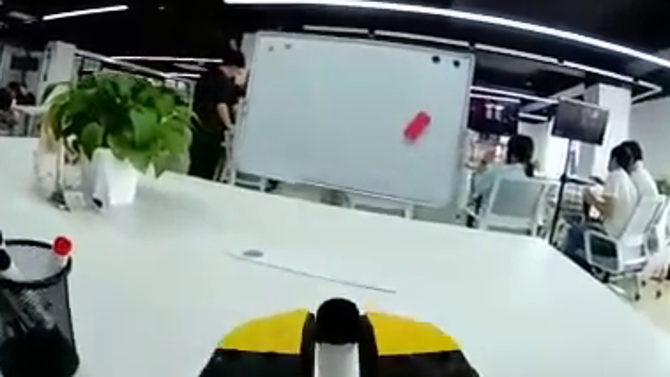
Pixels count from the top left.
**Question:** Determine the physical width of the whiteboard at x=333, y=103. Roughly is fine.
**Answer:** About 59 cm.

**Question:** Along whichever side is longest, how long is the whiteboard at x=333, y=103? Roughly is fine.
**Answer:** About 88 cm.

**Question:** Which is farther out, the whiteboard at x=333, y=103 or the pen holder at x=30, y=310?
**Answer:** The whiteboard.

